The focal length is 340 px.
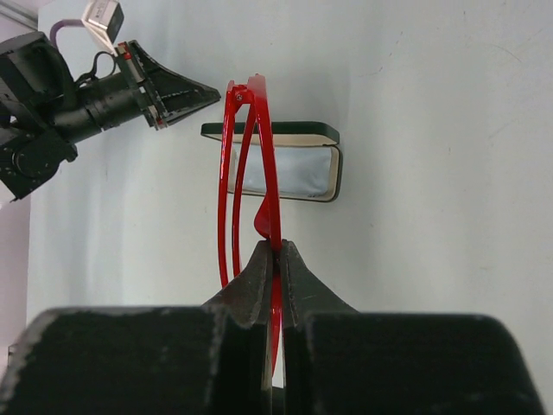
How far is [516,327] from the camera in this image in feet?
1.08

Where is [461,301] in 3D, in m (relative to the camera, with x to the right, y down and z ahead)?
(0.190, 0.096, 0.351)

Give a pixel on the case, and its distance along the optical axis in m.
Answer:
[338,172], 0.412 m

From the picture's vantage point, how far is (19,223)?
0.74 meters

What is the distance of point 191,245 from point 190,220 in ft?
0.13

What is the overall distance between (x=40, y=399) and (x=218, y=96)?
0.48 m

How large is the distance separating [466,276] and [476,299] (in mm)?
25

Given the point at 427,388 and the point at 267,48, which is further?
the point at 267,48

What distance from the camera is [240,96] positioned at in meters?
0.13

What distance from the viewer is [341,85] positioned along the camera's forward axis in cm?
42.3

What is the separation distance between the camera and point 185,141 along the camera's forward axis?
1.757 ft

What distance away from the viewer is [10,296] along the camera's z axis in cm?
72.6

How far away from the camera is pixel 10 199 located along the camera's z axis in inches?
14.04

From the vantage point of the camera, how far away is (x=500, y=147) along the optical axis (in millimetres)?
342

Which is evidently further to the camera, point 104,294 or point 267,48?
point 104,294

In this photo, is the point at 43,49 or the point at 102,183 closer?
the point at 43,49

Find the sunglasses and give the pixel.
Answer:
[262, 148]

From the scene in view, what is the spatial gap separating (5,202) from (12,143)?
63 millimetres

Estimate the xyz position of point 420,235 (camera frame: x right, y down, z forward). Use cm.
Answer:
(15.5, 2.8, 37.3)
